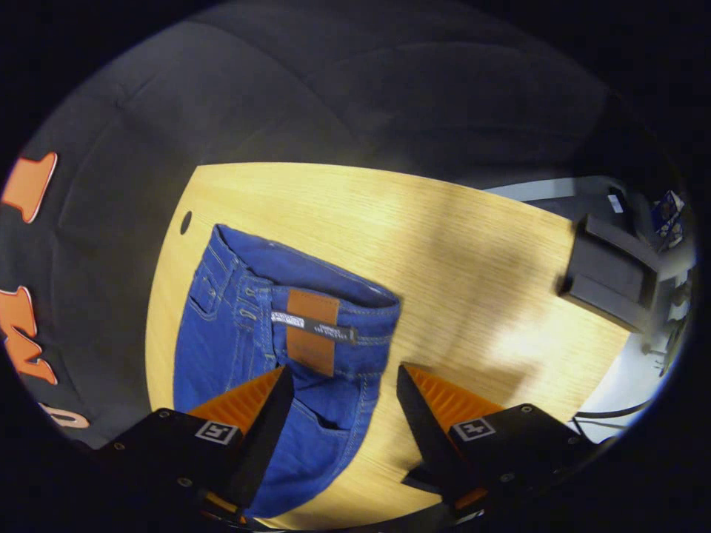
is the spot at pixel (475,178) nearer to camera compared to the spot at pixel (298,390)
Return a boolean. false
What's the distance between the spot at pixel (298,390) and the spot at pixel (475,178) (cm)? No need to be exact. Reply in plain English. The Euclidean distance from the spot at pixel (298,390) to the spot at pixel (475,178) measures 84cm.
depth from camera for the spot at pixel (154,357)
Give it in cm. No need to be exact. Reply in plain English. Looking through the camera, the spot at pixel (154,357) is about 42cm away.
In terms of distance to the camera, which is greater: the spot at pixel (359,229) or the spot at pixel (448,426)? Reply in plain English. As for the spot at pixel (359,229) and the spot at pixel (448,426), the farther away is the spot at pixel (359,229).
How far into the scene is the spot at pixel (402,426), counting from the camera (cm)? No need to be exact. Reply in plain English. The spot at pixel (402,426) sits 13cm from the camera.
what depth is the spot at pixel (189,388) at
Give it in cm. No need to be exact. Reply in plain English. Looking through the camera, the spot at pixel (189,388) is about 27cm away.
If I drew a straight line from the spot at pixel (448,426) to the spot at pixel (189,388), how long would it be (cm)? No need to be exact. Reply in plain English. As the crow flies, the spot at pixel (448,426) to the spot at pixel (189,388) is 41cm.
